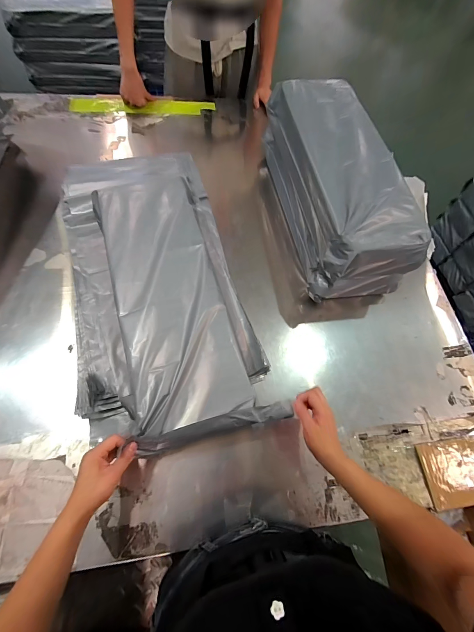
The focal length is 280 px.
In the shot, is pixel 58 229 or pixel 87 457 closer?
pixel 87 457

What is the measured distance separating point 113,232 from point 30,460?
1.613ft

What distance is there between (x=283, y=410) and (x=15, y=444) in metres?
0.526

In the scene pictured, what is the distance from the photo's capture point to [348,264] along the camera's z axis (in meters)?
0.564

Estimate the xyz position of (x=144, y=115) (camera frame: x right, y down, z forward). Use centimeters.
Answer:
(-34.1, -74.0, 102.0)

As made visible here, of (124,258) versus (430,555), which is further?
(124,258)

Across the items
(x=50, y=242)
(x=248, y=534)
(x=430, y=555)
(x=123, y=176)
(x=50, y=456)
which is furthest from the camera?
(x=123, y=176)

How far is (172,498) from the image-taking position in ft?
1.714

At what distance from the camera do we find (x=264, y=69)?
1.101 m

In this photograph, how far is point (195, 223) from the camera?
0.652 meters

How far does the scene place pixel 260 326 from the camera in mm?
704

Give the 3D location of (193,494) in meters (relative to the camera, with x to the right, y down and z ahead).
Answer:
(-0.084, 0.341, 0.530)

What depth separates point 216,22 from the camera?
0.978m

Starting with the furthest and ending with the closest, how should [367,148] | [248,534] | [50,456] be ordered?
[367,148] → [50,456] → [248,534]

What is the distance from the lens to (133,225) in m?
0.647

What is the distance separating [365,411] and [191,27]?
135.4cm

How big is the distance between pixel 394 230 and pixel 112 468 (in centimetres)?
68.5

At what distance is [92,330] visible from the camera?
63.4 cm

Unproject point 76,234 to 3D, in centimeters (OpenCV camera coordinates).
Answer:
(-43.3, -22.1, 74.6)

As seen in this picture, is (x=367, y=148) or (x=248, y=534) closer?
(x=248, y=534)

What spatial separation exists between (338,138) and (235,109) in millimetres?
695

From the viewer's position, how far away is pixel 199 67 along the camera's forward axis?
1058mm

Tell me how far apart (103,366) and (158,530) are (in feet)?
1.082
